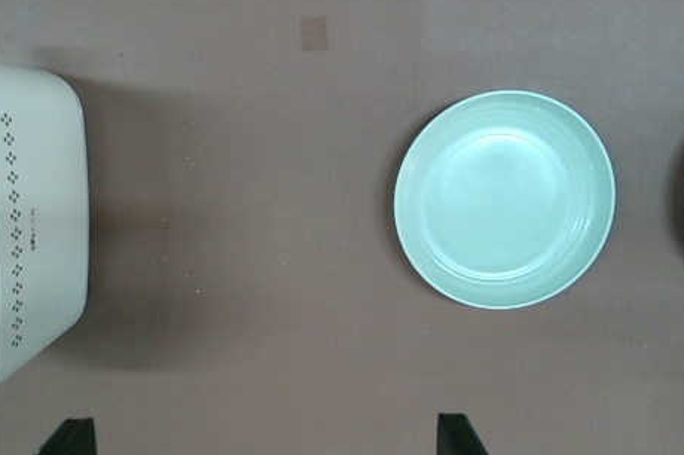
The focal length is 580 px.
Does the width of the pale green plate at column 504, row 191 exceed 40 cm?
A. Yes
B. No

B. No

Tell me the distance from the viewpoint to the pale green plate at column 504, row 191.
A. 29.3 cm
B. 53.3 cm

B. 53.3 cm

